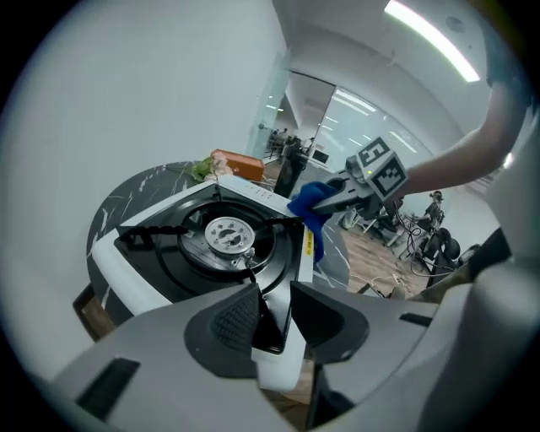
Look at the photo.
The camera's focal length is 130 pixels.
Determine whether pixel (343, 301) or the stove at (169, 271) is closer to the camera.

Pixel (343, 301), it seems.

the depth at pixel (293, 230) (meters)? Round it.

0.22 meters from the camera.

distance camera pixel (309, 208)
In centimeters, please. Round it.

It's roughly 25 centimeters from the lens.

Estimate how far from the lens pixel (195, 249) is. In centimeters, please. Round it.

Its depth is about 13 centimeters.

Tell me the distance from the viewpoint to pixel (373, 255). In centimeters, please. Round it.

Roughly 186 centimeters.

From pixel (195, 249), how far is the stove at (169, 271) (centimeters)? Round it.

Best guess: 4 centimeters.

